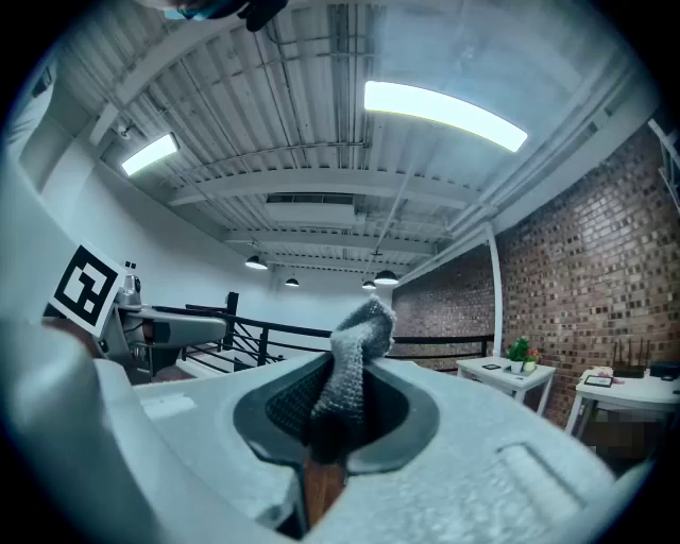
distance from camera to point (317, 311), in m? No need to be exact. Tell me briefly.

The camera is separated from point (317, 311) by 5.50 m.

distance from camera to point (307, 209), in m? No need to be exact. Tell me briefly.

The camera is separated from point (307, 209) by 2.39 m.

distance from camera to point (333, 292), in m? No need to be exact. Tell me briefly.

The camera is separated from point (333, 292) by 5.63 m.

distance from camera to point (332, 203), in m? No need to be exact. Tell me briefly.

The camera is separated from point (332, 203) by 2.24 m.

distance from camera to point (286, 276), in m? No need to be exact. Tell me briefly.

The camera is separated from point (286, 276) by 5.57 m.

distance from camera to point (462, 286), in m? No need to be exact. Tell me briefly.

The camera is separated from point (462, 286) by 2.55 m.

